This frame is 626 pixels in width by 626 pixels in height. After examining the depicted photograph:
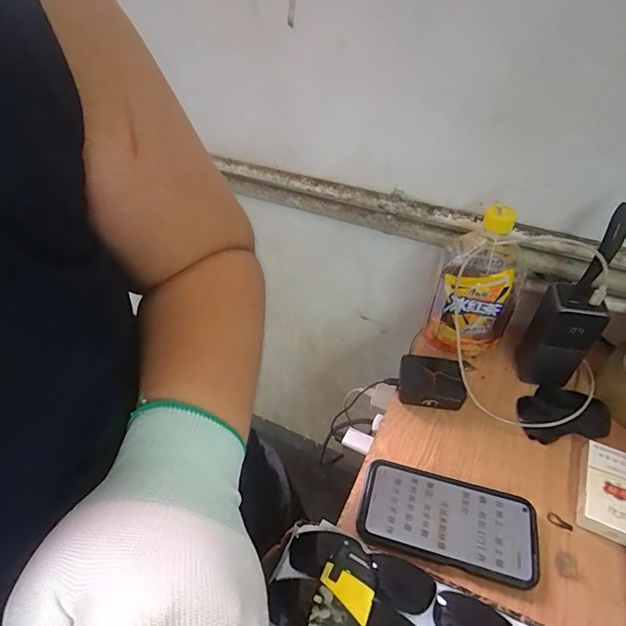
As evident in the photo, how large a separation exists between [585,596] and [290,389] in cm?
73.8

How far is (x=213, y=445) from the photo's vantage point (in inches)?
8.28

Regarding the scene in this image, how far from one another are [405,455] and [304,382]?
54.7 centimetres

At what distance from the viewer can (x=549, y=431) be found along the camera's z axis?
495 mm

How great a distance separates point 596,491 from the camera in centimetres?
42.9

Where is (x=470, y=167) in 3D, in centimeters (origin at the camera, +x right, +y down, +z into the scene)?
(20.0, -18.4, 54.8)

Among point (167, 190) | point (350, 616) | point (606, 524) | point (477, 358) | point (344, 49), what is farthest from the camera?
point (477, 358)

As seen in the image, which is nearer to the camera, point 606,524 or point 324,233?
point 606,524

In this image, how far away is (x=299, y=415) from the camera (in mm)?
1123

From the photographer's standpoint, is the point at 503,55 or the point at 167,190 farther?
the point at 503,55

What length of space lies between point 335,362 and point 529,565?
0.549 metres

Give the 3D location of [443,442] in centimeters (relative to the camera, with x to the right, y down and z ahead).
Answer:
(14.8, 14.6, 48.9)

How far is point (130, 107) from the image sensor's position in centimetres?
22.8

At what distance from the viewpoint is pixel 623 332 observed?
1.822 ft

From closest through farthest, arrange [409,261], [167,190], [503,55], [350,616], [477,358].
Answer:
[167,190]
[350,616]
[503,55]
[477,358]
[409,261]

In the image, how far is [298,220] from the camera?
686 mm

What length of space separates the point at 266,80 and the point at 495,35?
302 millimetres

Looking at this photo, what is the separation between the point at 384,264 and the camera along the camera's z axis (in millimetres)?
667

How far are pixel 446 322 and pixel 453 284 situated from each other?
65 mm

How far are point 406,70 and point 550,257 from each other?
0.904 ft

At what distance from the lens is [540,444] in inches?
19.20

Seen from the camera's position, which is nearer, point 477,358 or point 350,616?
point 350,616

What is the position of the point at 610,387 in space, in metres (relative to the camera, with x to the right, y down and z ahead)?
(0.362, 0.091, 0.527)
